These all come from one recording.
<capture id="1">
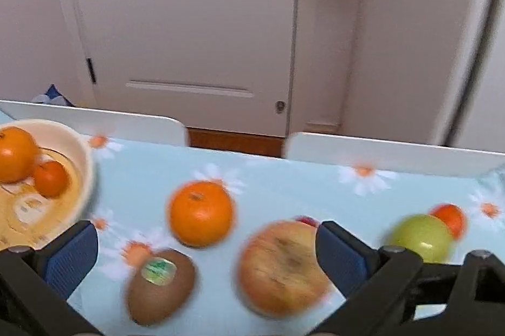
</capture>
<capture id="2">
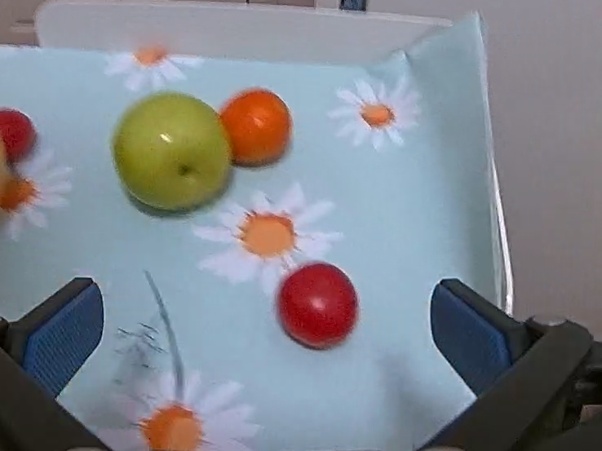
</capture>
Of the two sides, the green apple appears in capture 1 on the right.
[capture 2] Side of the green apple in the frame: left.
